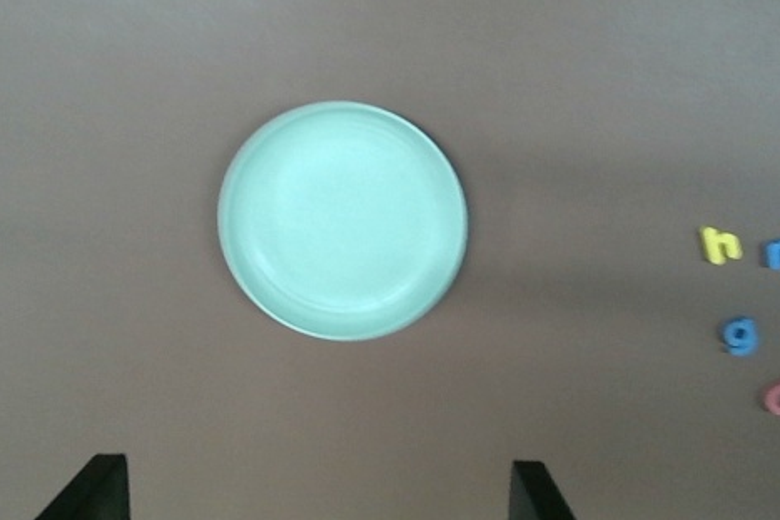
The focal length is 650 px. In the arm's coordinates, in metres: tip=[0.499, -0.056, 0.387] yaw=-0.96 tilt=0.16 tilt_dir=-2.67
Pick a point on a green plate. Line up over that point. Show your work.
Green plate: pixel (341, 218)
Spot straight below the gripper: (360, 204)
Offset right in the picture ≈ -0.016 m
Offset up in the picture ≈ -0.012 m
Picture right, in the arm's axes = (cos(yaw), sin(yaw)) = (cos(-0.96), sin(-0.96)) = (0.574, -0.819)
Picture up, in the arm's axes = (-sin(yaw), cos(yaw)) = (0.819, 0.574)
Move = offset right × picture right + offset up × picture up = -0.016 × (0.574, -0.819) + (-0.012) × (0.819, 0.574) = (-0.019, 0.006) m
New position = tip + move = (0.499, -0.056) + (-0.019, 0.006) = (0.480, -0.050) m
Distance to move = √((-0.019)² + 0.006²) = 0.01992 m
Lined up to begin with (within 0.02 m)? 0.01992 < 0.02, so yes
